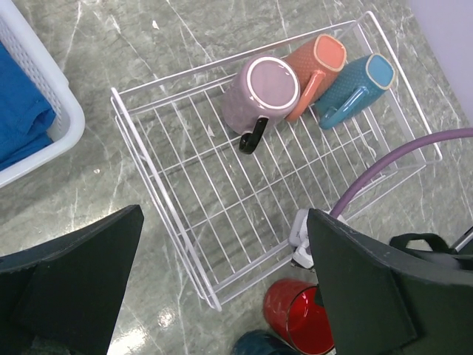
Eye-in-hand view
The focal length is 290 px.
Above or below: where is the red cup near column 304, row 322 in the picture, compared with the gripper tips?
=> In the picture, the red cup near column 304, row 322 is below the gripper tips.
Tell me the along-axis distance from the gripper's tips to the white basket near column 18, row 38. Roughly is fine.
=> I'd say 0.22 m.
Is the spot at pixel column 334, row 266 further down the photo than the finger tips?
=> Yes.
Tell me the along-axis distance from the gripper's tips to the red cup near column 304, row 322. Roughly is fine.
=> I'd say 0.03 m.
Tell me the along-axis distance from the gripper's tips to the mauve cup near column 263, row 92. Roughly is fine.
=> I'd say 0.23 m.
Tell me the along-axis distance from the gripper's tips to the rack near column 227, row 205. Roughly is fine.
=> I'd say 0.18 m.
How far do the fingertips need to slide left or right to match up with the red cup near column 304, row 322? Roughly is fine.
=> Around 0.11 m right.
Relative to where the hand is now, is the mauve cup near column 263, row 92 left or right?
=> Right, as far as I can tell.
